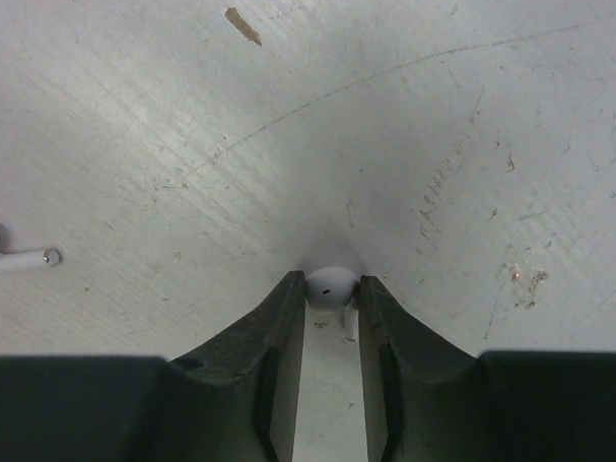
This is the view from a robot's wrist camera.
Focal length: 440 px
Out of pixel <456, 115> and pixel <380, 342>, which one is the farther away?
Pixel <456, 115>
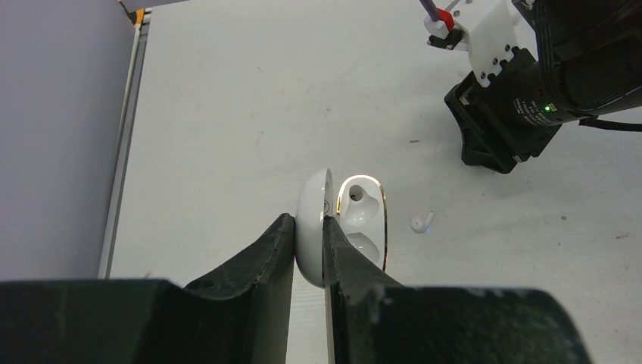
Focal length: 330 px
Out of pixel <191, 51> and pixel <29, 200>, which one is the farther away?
Pixel <191, 51>
